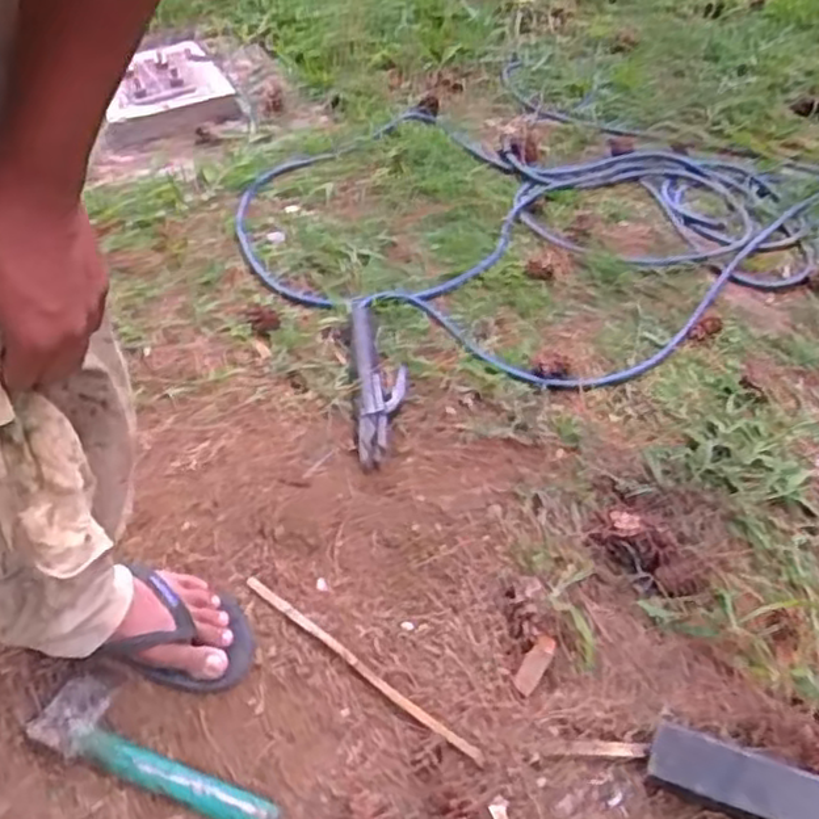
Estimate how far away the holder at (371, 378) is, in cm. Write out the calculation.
Endpoints: (362, 300), (373, 469)
Actual size ≈ 23.2 cm
Size in the image = √((373 − 362)² + (469 − 300)²) = 169 px
Focal length ≈ 840 px
Distance = focal length × actual size / size in the image = 840 × 23.2 / 169 = 115.3 cm
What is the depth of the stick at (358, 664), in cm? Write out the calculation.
Endpoints: (245, 579), (482, 764)
Actual size ≈ 31.9 cm
Size in the image = √((482 − 245)² + (764 − 579)²) = 301 px
Distance = focal length × actual size / size in the image = 840 × 31.9 / 301 = 89.0 cm
